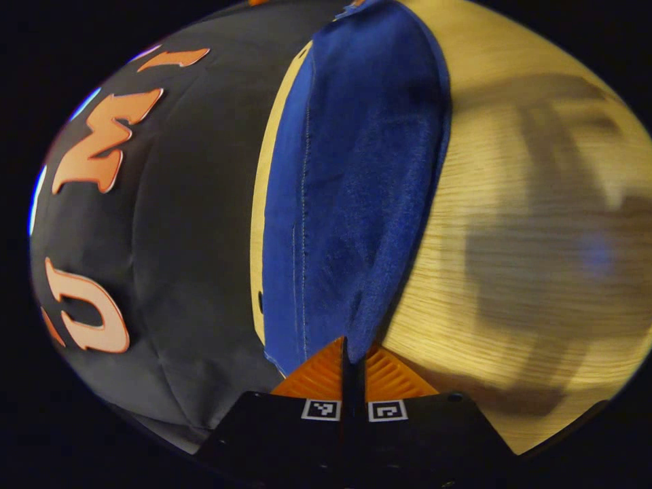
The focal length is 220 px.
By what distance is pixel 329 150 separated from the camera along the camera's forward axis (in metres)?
0.164

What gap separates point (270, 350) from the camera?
1.172 ft

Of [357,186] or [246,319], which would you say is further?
[246,319]

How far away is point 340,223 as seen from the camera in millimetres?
145

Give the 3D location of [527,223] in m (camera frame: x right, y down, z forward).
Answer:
(0.075, -0.010, 0.056)

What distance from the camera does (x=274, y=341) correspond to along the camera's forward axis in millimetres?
331

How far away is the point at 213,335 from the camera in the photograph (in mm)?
519

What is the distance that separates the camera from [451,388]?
0.078 metres

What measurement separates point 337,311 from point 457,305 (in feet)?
0.305

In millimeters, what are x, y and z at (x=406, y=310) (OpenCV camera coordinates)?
(45, 42, 111)

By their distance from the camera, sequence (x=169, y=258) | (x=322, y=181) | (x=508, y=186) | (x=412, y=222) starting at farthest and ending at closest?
1. (x=169, y=258)
2. (x=322, y=181)
3. (x=412, y=222)
4. (x=508, y=186)

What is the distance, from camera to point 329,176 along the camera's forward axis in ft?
0.542

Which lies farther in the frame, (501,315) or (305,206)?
(305,206)

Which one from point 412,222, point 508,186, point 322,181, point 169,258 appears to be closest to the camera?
point 508,186

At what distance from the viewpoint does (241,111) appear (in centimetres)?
53.1

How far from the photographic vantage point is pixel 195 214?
1.609 ft

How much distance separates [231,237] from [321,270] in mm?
469

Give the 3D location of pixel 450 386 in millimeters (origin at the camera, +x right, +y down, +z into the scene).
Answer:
(64, 87, 78)

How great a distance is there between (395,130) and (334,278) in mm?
119

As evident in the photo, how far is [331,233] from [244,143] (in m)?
0.572

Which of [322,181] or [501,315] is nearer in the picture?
[501,315]

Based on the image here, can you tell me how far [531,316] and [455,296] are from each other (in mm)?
39

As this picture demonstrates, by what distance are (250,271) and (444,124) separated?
582 millimetres
